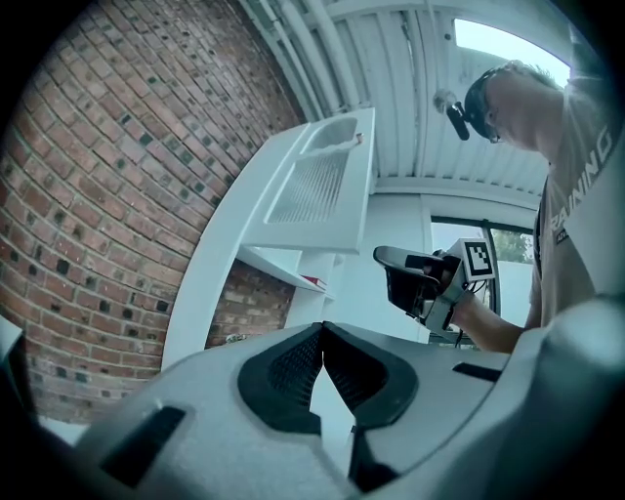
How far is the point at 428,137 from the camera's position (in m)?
1.093

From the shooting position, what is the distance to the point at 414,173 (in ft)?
5.143

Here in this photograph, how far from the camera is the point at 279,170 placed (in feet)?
1.440

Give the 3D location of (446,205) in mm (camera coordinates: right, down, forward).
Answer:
(1696, -575, 1501)

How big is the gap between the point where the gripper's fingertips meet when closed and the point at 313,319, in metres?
0.863

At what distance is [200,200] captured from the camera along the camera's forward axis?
0.489 m

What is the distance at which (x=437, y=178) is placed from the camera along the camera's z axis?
146.2 centimetres

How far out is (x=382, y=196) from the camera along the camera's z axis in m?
1.802

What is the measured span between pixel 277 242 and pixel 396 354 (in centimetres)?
27.5

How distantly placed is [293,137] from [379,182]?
5.203ft

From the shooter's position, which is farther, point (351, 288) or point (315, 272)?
point (351, 288)

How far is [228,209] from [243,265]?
0.342m

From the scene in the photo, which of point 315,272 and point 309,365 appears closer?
point 309,365

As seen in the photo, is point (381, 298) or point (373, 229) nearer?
point (381, 298)

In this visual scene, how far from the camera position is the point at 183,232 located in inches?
17.46

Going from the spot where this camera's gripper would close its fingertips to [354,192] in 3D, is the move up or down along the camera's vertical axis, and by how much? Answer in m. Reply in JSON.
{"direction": "up", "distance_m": 0.167}

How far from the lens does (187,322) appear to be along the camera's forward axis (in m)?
0.303

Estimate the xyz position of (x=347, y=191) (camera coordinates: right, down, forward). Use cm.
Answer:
(6.5, -11.9, 28.7)

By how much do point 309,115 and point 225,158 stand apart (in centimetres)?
98.2

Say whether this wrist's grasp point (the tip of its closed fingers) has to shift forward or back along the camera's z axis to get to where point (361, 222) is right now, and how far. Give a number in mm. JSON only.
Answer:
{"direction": "forward", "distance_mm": 134}

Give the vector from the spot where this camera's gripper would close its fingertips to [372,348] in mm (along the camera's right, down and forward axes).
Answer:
(23, -1, -42)

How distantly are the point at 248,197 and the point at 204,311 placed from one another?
0.345 meters

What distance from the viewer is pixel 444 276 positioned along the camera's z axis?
0.181 meters

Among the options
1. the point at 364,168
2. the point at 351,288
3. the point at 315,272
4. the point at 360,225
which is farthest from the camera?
the point at 351,288

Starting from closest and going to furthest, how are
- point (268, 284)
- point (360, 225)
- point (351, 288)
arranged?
point (360, 225) < point (268, 284) < point (351, 288)

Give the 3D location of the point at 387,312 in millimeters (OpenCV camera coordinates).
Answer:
(685, 604, 1274)

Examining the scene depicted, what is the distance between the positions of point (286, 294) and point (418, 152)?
6.551 ft
